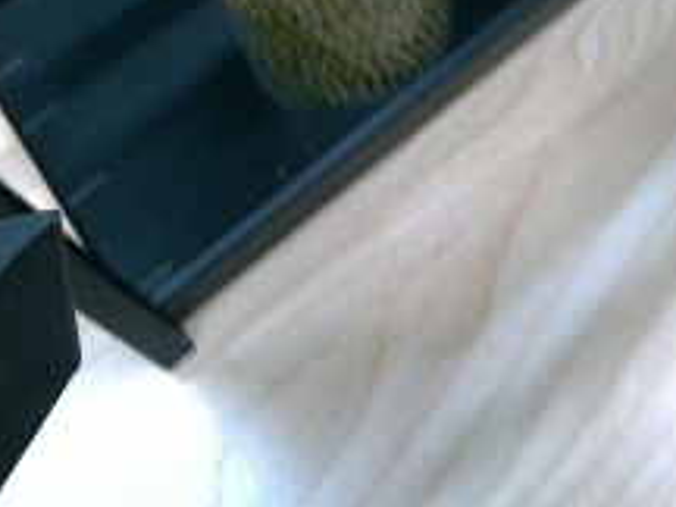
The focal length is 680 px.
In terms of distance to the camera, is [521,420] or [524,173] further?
[524,173]

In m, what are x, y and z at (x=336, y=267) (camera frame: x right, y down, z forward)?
(0.000, 0.004, 0.192)

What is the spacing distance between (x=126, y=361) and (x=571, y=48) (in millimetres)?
162

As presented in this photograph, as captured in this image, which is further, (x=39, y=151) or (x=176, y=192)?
(x=39, y=151)

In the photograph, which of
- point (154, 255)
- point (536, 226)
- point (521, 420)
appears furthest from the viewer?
point (154, 255)

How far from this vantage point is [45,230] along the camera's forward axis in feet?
0.285

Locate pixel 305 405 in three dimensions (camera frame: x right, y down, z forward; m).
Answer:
(-0.008, 0.039, 0.174)

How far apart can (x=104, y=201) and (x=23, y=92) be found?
8.1cm

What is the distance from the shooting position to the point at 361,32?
0.646 ft

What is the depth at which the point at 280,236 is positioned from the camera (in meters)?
0.202

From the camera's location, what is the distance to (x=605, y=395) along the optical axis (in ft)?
0.505

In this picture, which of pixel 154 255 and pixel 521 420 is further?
pixel 154 255

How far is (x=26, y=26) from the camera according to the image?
0.957 feet

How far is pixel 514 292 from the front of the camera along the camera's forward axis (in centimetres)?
17.3

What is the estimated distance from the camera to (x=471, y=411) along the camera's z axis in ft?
0.529

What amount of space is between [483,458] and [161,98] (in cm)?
16.5

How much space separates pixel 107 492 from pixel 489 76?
0.161 meters

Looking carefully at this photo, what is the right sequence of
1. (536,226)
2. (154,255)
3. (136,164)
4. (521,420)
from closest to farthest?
(521,420) → (536,226) → (154,255) → (136,164)

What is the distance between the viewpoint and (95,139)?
0.241 m

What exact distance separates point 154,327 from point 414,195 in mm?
81

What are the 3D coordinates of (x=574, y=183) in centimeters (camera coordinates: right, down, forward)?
(6.4, -1.9, 18.3)

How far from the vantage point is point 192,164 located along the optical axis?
220mm
